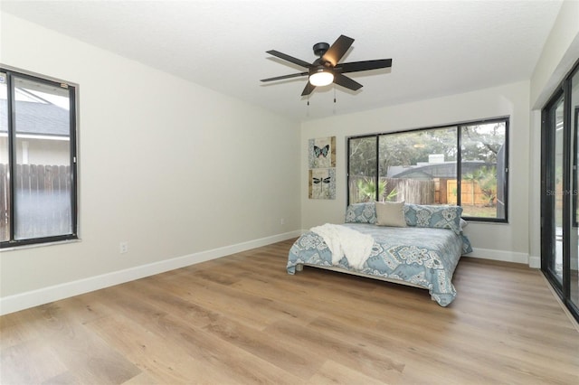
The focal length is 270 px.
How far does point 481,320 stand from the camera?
2348 mm

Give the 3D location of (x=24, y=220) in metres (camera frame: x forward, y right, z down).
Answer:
(2.68, -2.59, 0.27)

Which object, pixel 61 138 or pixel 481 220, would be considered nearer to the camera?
pixel 61 138

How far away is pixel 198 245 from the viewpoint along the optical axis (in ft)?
13.8

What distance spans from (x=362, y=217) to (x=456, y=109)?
2.38 meters

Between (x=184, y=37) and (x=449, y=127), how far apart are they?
172 inches

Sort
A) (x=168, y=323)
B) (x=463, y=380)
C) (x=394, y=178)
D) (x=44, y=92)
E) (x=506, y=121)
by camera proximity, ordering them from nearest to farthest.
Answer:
(x=463, y=380) < (x=168, y=323) < (x=44, y=92) < (x=506, y=121) < (x=394, y=178)

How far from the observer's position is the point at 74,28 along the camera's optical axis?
2.72 metres

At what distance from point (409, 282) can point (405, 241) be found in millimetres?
498

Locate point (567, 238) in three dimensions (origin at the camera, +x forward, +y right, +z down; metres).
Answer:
(2.66, 2.71, 0.44)

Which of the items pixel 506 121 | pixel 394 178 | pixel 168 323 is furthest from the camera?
pixel 394 178

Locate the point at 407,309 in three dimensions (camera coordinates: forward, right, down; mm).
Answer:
(2568, 1110, 1102)

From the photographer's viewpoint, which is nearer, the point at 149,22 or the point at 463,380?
the point at 463,380

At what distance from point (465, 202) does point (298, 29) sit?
3.92 meters

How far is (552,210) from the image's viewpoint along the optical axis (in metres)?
3.30

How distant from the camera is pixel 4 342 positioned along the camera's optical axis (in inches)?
79.8

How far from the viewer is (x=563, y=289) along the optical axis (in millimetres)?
2709

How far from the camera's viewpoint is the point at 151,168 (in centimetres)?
360

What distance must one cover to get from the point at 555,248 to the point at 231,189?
4.46 metres

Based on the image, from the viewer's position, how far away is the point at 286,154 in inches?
236

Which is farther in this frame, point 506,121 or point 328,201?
point 328,201

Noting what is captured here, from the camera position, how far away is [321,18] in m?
2.52

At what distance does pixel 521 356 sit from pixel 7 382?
3225 mm
